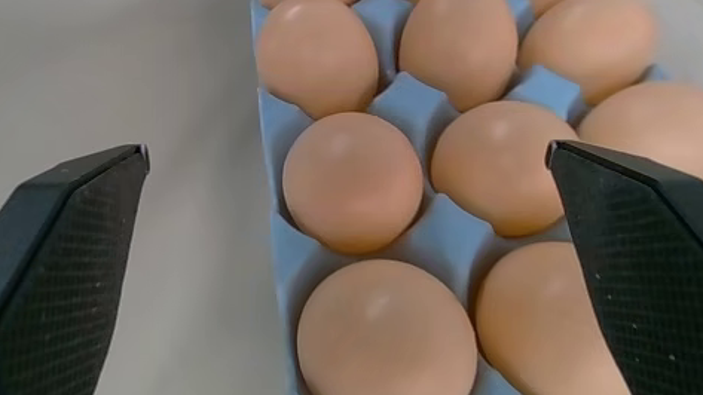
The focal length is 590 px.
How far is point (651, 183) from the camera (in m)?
0.074
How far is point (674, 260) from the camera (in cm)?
6.8
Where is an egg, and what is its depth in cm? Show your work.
Position in the image: (387, 349)
Edges: (297, 349), (476, 349)
Span in pixels = 476 - 297 = 179 px
Real span ~ 4.0 cm
Depth = focal length * real span / span in pixels = 590 * 4.0 / 179 = 13.2 cm
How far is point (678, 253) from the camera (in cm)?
6.8
